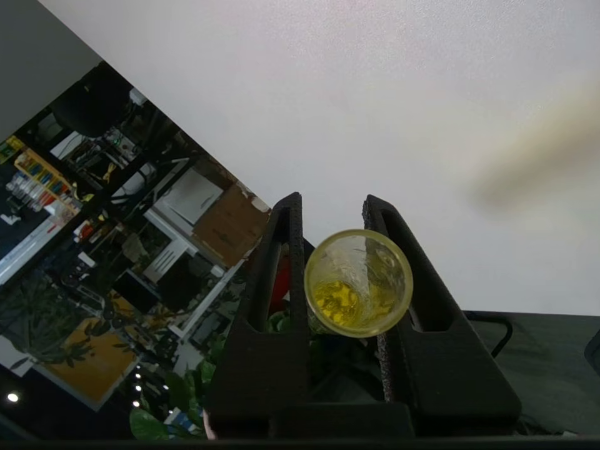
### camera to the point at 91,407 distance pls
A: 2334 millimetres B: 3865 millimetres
B

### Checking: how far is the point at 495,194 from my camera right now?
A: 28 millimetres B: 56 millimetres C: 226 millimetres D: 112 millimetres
C

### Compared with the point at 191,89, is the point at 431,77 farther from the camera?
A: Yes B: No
B

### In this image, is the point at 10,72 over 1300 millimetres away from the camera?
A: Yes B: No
B

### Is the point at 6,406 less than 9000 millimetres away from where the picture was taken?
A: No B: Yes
B

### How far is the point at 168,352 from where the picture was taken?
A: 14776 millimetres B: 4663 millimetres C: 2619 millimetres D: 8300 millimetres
C

